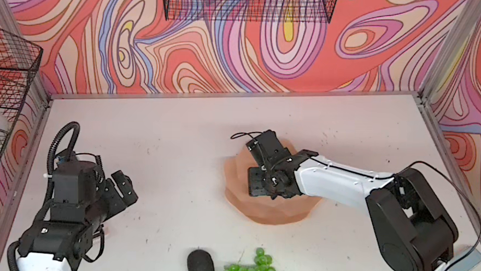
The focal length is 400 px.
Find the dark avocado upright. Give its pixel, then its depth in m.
(201, 268), 0.840 m
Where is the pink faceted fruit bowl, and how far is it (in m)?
(265, 209), 0.982 m
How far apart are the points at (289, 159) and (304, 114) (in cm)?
48.0
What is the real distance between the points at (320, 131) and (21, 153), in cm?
85.6
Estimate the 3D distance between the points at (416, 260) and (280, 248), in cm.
42.2
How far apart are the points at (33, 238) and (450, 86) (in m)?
1.155
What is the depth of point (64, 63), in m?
1.178
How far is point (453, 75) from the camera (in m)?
1.158
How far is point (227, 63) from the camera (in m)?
1.195
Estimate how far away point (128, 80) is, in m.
1.231
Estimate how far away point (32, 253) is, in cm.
52.8
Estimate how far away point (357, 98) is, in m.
1.269
